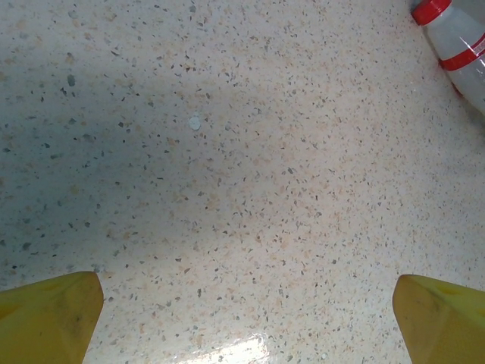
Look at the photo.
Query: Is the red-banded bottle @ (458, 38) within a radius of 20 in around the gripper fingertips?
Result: Yes.
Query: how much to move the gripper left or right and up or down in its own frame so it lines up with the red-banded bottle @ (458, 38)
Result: Right 8.7 in; up 2.7 in.
